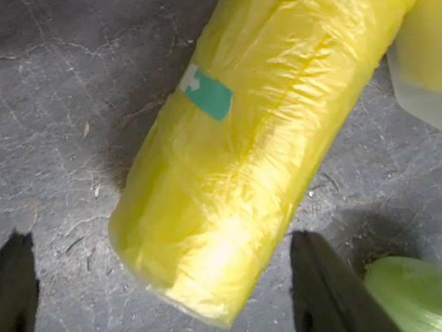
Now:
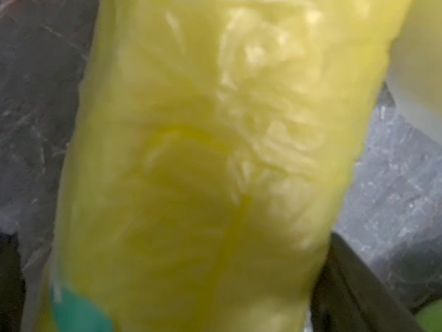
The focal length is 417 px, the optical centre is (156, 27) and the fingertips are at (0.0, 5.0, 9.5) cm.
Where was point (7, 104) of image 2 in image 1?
[164, 2]
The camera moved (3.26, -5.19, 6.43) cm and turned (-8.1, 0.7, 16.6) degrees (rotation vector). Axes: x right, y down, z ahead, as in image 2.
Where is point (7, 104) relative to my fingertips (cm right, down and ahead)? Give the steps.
Same point in image 1: (164, 2)
Lens distortion: small
Corrected for the turn = (164, 2) rotated by (8.1, -0.7, -16.6) degrees = (143, -58)
Shift in y = -58 - 104 = -162 px
Pixels from centre = -58 - 27 = -85 px
Depth = (focal length * move down - pixels from centre * move ahead) / shift = (417 * (-5.19) - (-85) * 6.43) / (-162) = (-2164.23 - (-546.55)) / (-162) = -1617.68 / (-162) = 10.0 cm
Right of the camera = (x - centre x) * depth / focal length = (7 - 156) * 10.0 / 417 = -3.6 cm
Down from the camera = (y - centre y) * depth / focal length = (104 - 27) * 10.0 / 417 = 1.8 cm
From the fingertips = (right, down, depth) - fingertips = (-3.6, 1.8, 10.0) - (0.0, 5.0, 9.5) = (-3.6, -3.2, 0.5) cm
Would closing now pinch that exact spot? no
